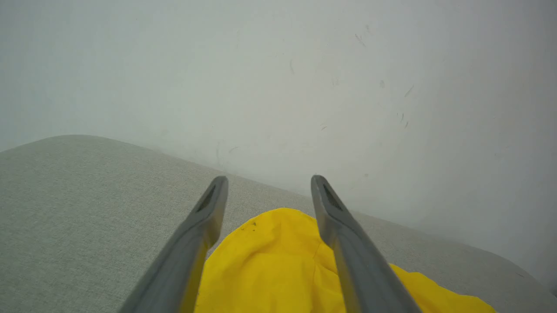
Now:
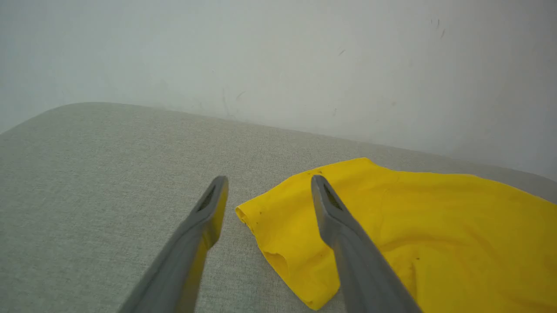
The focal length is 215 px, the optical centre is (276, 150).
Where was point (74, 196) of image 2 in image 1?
[64, 224]
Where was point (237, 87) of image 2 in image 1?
[231, 142]
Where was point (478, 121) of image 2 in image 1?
[444, 198]
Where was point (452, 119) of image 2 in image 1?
[421, 194]
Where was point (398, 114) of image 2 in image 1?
[372, 184]
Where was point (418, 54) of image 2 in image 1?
[389, 135]
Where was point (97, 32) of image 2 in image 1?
[117, 78]
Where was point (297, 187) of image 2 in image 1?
[272, 241]
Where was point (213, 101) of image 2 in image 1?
[207, 151]
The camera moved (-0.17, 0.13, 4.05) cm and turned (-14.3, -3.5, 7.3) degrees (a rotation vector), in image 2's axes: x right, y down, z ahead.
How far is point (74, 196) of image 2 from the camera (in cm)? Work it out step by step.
Same point in image 1: (64, 224)
Lens distortion: too large to triangulate
Estimated depth ≈ 20.0 cm
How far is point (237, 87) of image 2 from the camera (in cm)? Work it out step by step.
Same point in image 1: (231, 142)
Lens distortion: small
With the camera's turn undone = (231, 142) rotated by (14.3, 3.5, -7.3) degrees = (239, 92)
Parallax in y = 92 − 87 = 5 px, too small to triangulate
Estimated depth ≈ 49.0 cm
